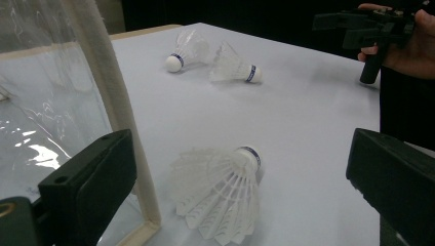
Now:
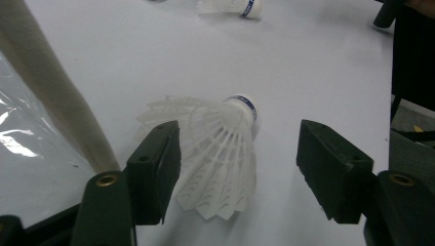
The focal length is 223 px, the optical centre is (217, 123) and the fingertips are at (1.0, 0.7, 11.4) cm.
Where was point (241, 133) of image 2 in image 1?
[248, 177]
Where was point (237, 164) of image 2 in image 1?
[246, 201]
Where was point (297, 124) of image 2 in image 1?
[297, 168]
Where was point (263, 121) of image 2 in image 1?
[267, 166]
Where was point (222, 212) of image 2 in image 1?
[235, 238]
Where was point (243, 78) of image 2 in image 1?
[249, 131]
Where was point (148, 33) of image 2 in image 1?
[171, 98]
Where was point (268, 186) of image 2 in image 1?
[274, 219]
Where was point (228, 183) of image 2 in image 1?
[239, 216]
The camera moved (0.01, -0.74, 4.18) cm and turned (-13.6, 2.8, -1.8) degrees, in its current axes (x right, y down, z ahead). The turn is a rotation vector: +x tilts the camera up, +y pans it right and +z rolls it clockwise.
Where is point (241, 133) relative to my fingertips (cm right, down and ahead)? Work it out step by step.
Match in image 1: (248, 177)
Lens distortion: small
With the camera's turn undone = (248, 177) rotated by (13.6, -2.8, 1.8) degrees = (235, 124)
Shift in y = 124 - 133 = -9 px, too small to triangulate
Estimated depth ≈ 15.3 cm
Right of the camera = (x - centre x) · depth / focal length = (241 - 217) · 15.3 / 223 = 1.6 cm
Down from the camera = (y - centre y) · depth / focal length = (133 - 123) · 15.3 / 223 = 0.7 cm
Offset = (right, down, depth) - fingertips = (1.6, 0.7, 15.3) - (1.0, 0.7, 11.4) = (0.6, 0.0, 3.9) cm
Would closing now pinch that exact spot? no
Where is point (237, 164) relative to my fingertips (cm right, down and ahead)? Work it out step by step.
Match in image 1: (246, 201)
Lens distortion: small
With the camera's turn undone = (246, 201) rotated by (13.6, -2.8, 1.8) degrees = (232, 146)
Shift in y = 146 - 164 = -18 px
Pixels from centre = 146 - 123 = 23 px
Depth = (focal length · move down - pixels from centre · move ahead) / shift = (223 · (-0.74) - 23 · 4.18) / (-18) = (-165.02 - 96.14) / (-18) = -261.16 / (-18) = 14.5 cm
Right of the camera = (x - centre x) · depth / focal length = (237 - 217) · 14.5 / 223 = 1.3 cm
Down from the camera = (y - centre y) · depth / focal length = (164 - 123) · 14.5 / 223 = 2.7 cm
Offset = (right, down, depth) - fingertips = (1.3, 2.7, 14.5) - (1.0, 0.7, 11.4) = (0.3, 2.0, 3.1) cm
Would closing now pinch that exact spot? no
